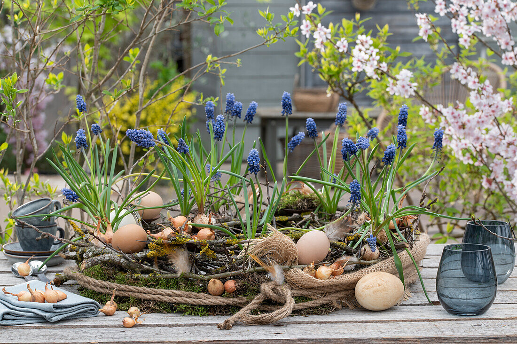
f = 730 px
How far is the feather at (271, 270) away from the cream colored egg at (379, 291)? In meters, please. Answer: 0.155 meters.
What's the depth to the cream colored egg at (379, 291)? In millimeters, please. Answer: 1029 millimeters.
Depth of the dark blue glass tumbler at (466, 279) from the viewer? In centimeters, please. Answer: 100.3 centimeters.
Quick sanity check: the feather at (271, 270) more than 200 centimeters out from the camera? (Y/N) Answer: N.
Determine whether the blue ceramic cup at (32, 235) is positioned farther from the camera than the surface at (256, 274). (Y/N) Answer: Y.
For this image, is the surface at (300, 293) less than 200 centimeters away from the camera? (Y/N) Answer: Y.
